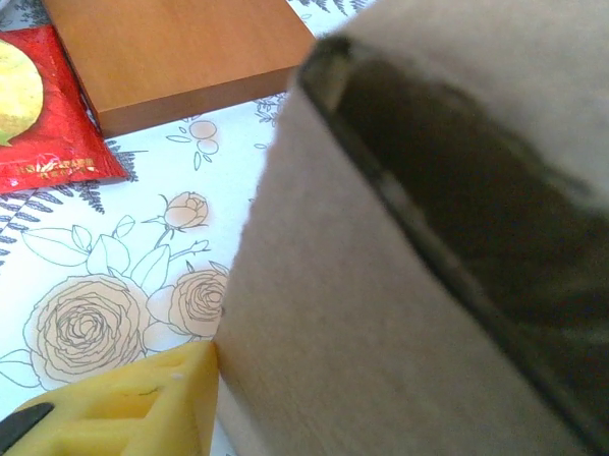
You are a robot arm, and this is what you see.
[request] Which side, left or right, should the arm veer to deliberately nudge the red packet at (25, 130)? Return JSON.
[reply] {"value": "left"}
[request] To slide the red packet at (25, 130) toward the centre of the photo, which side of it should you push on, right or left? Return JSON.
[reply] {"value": "left"}
